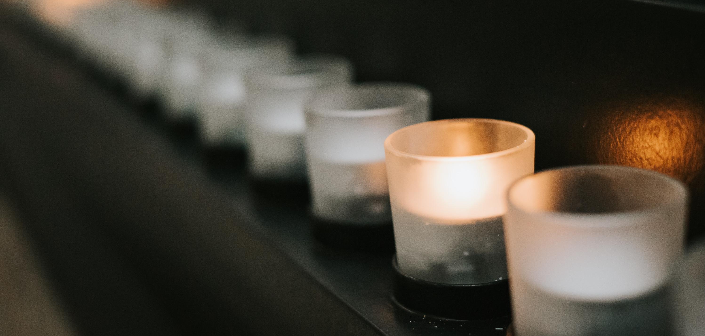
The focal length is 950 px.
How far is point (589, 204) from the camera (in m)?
0.35
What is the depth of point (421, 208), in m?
0.38
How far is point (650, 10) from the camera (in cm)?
36.0
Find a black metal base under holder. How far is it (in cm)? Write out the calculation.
Location: (452, 298)
Edge pixels: (395, 289), (510, 306)
Size in the image = sqrt((510 - 395)^2 + (306 - 289)^2) = 116 px
Physical size ≈ 4.8 cm
Distance from the camera = focal length * physical size / size in the image = 950 * 4.8 / 116 = 39.3 cm
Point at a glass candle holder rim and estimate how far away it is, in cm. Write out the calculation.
Location: (598, 216)
Edge pixels: (507, 205), (687, 195)
Size in the image = sqrt((687 - 507)^2 + (205 - 195)^2) = 180 px
Physical size ≈ 5.9 cm
Distance from the camera = focal length * physical size / size in the image = 950 * 5.9 / 180 = 31.1 cm
